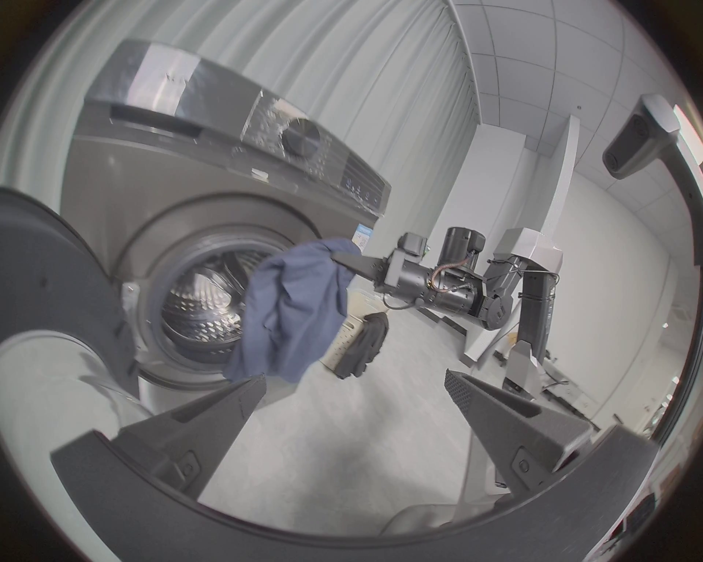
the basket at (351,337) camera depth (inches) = 33
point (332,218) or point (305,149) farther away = point (332,218)
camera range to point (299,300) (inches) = 9
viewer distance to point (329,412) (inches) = 27
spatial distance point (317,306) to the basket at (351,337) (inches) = 24
